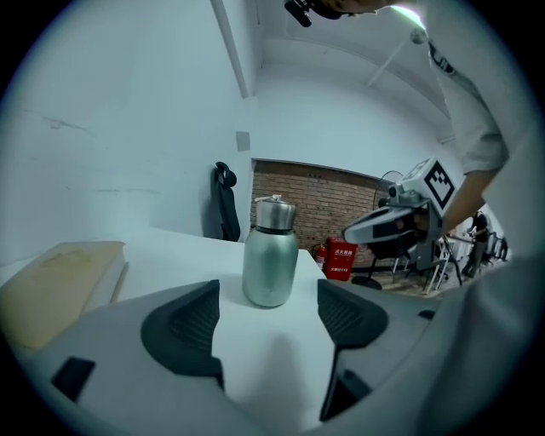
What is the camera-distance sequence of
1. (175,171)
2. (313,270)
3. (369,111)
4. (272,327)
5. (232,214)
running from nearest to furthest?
(272,327) < (313,270) < (175,171) < (232,214) < (369,111)

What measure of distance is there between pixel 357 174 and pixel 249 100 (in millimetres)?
1776

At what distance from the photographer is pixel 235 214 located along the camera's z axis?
3.852 ft

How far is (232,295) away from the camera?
171 millimetres

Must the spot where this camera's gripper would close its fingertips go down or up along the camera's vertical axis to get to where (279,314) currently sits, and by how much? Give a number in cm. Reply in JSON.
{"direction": "down", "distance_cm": 7.5}

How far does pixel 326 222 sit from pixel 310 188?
0.53m

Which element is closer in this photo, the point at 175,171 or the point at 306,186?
the point at 175,171

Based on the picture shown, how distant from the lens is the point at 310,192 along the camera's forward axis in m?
1.68

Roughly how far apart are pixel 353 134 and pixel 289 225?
2021 millimetres

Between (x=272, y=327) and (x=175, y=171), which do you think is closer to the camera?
(x=272, y=327)

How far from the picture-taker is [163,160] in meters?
0.44

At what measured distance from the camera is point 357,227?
0.495 ft

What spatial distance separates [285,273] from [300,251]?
10.21 inches

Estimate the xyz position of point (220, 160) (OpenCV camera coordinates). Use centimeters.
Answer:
(-44.3, -48.8, 102.4)

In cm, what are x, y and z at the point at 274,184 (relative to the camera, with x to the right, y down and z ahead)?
(3.3, -42.9, 167.1)

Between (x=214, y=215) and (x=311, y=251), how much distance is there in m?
1.37

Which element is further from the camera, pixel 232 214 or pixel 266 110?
pixel 266 110

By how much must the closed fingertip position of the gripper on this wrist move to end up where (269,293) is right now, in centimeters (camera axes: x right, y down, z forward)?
(-1.1, 4.0, 3.4)

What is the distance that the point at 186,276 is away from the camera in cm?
19.4

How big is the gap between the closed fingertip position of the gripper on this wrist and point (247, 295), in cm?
8.2

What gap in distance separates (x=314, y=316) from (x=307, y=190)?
5.471 feet

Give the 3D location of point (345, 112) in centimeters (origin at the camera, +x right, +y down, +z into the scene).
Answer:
(102.8, -146.3, 137.4)

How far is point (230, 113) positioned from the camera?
100.7 centimetres

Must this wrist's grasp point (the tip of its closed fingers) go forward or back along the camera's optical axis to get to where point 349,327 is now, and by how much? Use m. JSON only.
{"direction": "back", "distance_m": 0.058}

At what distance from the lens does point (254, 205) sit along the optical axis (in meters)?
1.70

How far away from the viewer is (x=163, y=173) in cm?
44.7

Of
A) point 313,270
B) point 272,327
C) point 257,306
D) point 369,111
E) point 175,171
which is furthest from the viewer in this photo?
point 369,111
